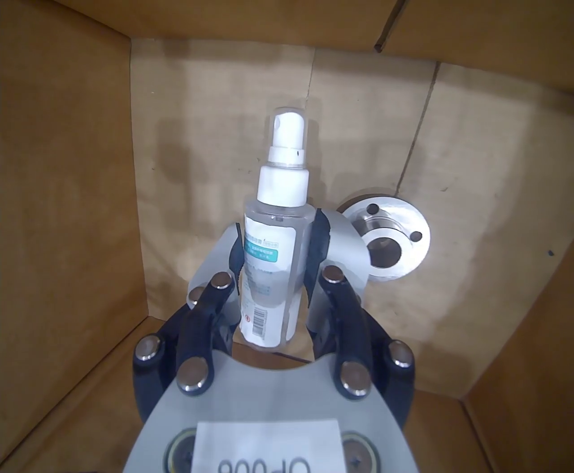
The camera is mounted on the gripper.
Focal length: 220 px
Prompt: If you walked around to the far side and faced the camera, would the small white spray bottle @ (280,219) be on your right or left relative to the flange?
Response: right

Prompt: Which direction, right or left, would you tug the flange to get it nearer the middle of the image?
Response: left

